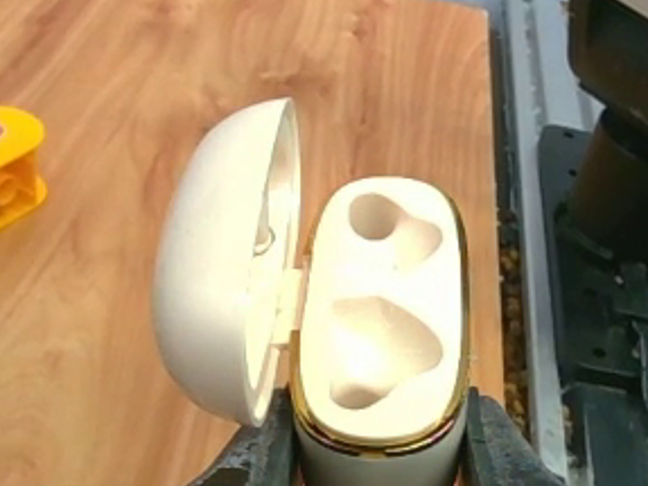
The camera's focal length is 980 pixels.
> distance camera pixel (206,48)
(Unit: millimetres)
approx. 571 mm
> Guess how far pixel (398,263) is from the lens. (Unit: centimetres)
approx. 13.2 cm
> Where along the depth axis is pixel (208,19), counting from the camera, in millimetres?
approx. 600 mm
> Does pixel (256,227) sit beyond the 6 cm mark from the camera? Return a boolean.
true
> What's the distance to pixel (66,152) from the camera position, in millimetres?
approx. 465 mm
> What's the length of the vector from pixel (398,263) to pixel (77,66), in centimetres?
approx. 43.3 cm
